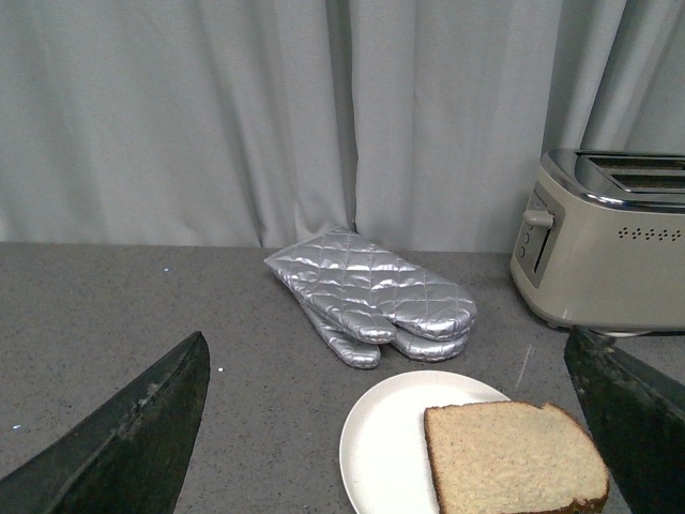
The range from the camera to the spot at pixel 216,185 is 63 centimetres.
The range from the camera to the bread at 513,462 is 35 centimetres.
The range from the camera to the plate at 380,443 is 40 centimetres.
The range from the camera to the spot at pixel 307,424 is 41 centimetres.
The range from the camera to the spot at pixel 674,395 is 7 centimetres.
